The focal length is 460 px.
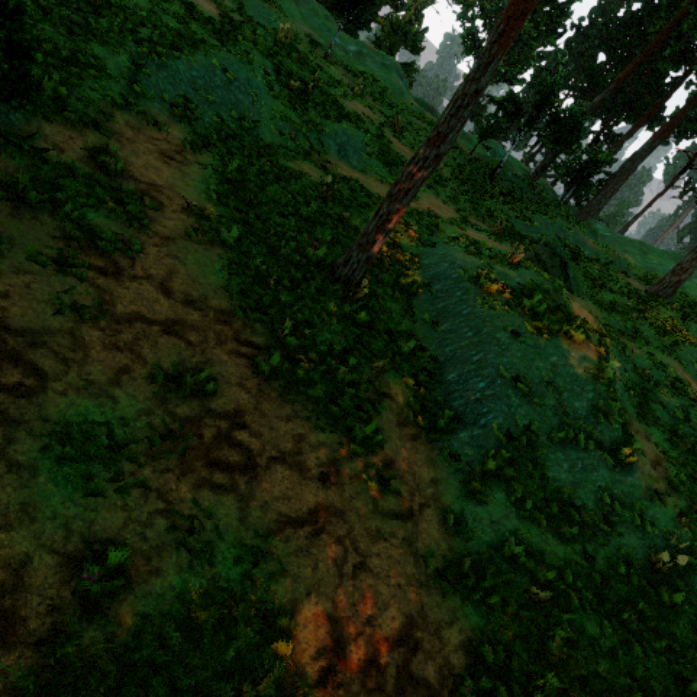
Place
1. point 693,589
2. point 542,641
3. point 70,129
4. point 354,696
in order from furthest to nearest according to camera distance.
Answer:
point 70,129 > point 693,589 > point 542,641 > point 354,696

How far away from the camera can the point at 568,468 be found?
33.0 feet

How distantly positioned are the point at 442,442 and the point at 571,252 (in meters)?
20.8

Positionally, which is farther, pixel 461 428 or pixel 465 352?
pixel 465 352

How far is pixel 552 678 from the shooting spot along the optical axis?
6.22 metres

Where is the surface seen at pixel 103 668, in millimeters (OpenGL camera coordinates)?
(-2322, -3038, -4149)

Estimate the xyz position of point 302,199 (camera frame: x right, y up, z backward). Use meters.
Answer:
(-1.40, 4.44, -14.54)

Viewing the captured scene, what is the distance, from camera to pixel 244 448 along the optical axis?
7257 millimetres

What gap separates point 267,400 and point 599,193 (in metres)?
33.7

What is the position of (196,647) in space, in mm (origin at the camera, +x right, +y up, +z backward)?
(-1660, -3258, -4781)

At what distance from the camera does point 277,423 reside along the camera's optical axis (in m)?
8.04

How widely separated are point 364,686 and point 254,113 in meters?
17.3

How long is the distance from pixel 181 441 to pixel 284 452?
5.64ft

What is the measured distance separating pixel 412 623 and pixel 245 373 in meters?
5.02

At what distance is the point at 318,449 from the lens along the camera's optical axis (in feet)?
26.6

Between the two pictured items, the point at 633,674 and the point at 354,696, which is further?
the point at 633,674

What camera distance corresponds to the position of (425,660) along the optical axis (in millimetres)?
6140

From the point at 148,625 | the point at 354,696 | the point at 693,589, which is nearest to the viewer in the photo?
the point at 148,625

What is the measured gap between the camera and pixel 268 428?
25.8 feet

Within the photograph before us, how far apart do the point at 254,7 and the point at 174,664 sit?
29.3m

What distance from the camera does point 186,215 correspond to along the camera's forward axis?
36.7 ft

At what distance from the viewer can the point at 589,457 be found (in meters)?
10.2

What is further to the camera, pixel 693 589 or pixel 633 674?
pixel 693 589
